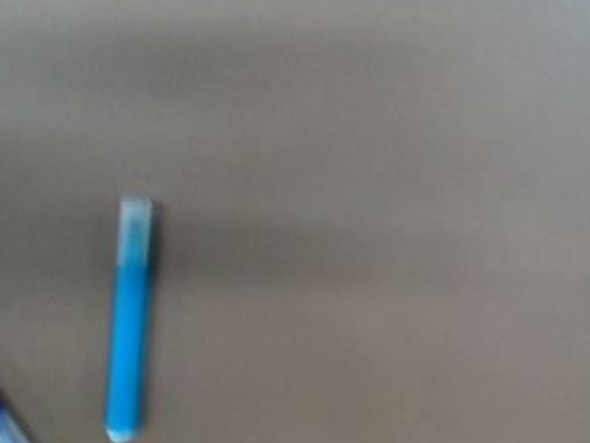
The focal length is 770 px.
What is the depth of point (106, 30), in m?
0.368
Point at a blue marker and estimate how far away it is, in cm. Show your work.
Position in the image: (130, 320)
Edge pixels: (120, 442), (138, 195)
Span in pixels = sqrt((138 - 120)^2 + (442 - 195)^2) = 248 px
Actual span: about 13.5 cm
Distance = focal length * actual span / span in pixels = 770 * 13.5 / 248 = 41.9 cm
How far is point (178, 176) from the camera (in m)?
0.383
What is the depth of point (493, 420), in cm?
40.0
